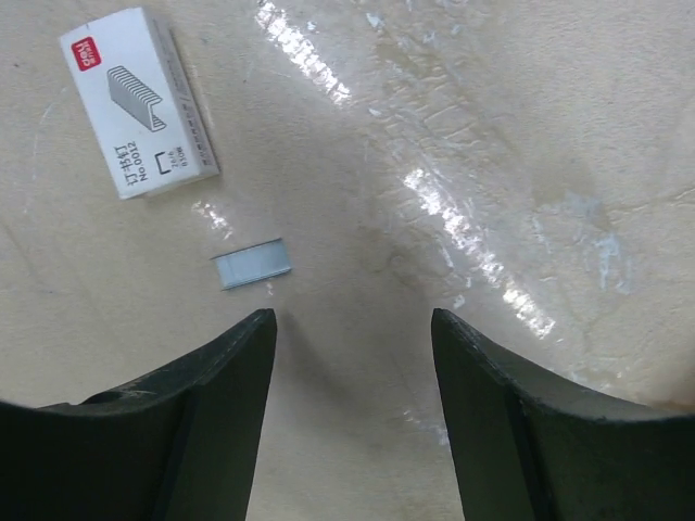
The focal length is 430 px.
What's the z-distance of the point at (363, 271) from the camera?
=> around 16.0 cm
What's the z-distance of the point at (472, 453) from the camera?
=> around 9.7 cm
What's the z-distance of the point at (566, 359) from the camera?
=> around 16.5 cm
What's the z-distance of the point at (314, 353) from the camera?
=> around 16.6 cm
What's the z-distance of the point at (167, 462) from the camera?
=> around 6.6 cm
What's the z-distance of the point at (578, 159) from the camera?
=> around 15.1 cm
